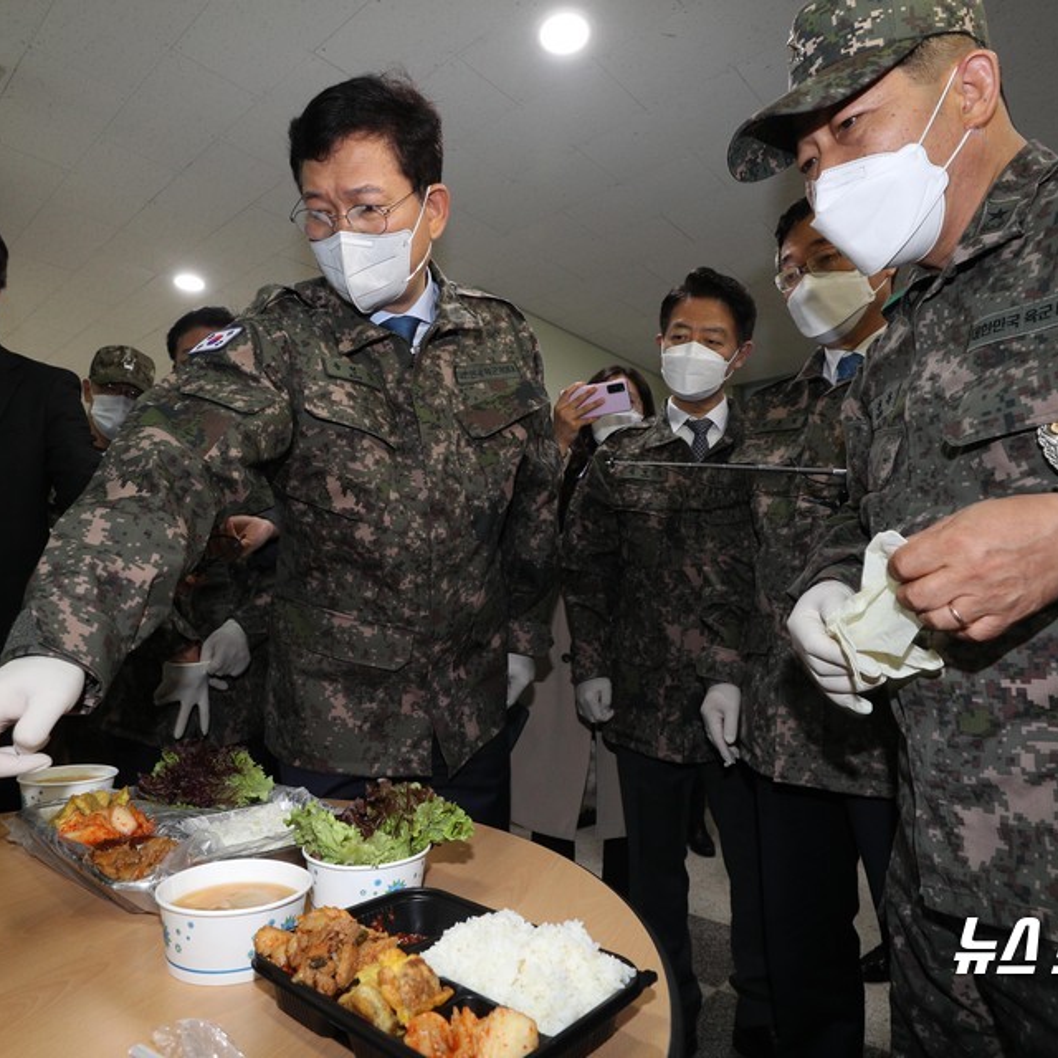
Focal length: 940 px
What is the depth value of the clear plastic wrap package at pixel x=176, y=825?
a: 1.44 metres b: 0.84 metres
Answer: b
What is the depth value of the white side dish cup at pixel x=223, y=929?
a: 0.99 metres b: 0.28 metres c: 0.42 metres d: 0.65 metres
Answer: d
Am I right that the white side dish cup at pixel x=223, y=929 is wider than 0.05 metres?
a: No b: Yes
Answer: b
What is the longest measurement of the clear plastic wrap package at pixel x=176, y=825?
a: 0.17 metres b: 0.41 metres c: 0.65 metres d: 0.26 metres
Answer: d
